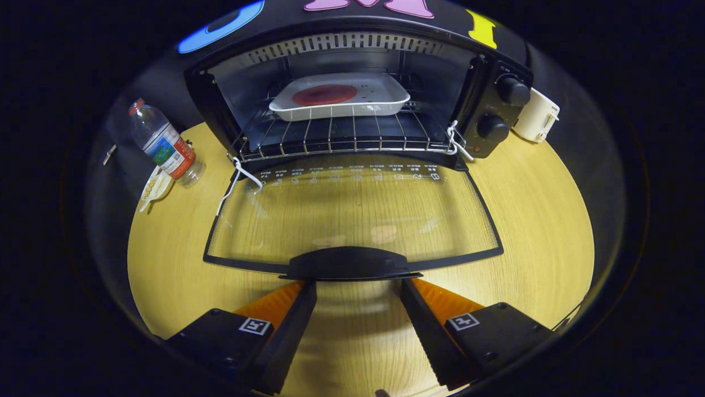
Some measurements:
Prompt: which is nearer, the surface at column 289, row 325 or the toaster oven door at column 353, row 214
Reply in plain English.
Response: In the depth comparison of the surface at column 289, row 325 and the toaster oven door at column 353, row 214, the closer one is the surface at column 289, row 325.

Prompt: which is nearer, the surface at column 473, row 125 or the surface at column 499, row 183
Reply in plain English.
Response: In the depth comparison of the surface at column 473, row 125 and the surface at column 499, row 183, the closer one is the surface at column 473, row 125.

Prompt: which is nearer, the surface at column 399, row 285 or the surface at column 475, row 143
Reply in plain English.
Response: In the depth comparison of the surface at column 399, row 285 and the surface at column 475, row 143, the closer one is the surface at column 399, row 285.

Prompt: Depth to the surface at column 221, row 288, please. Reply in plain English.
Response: Looking through the camera, the surface at column 221, row 288 is about 0.132 m away.

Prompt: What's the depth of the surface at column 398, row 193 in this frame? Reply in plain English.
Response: The depth at the surface at column 398, row 193 is 0.187 m.

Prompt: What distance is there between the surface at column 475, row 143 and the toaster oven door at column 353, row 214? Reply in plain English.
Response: The actual distance between the surface at column 475, row 143 and the toaster oven door at column 353, row 214 is close to 0.182 m.

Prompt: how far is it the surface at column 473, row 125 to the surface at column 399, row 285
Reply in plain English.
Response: The distance of the surface at column 473, row 125 from the surface at column 399, row 285 is about 0.208 m.

